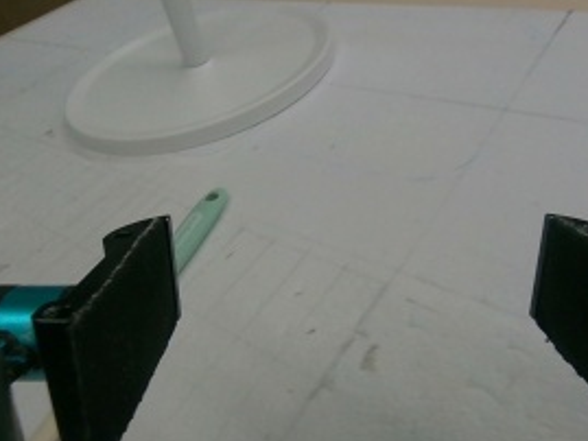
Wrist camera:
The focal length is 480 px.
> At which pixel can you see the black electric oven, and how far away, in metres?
no black electric oven in this image
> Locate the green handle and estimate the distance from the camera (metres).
[200, 228], 0.23 metres
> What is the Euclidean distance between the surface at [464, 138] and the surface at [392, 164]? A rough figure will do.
about 0.04 metres
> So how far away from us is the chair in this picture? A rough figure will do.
not visible
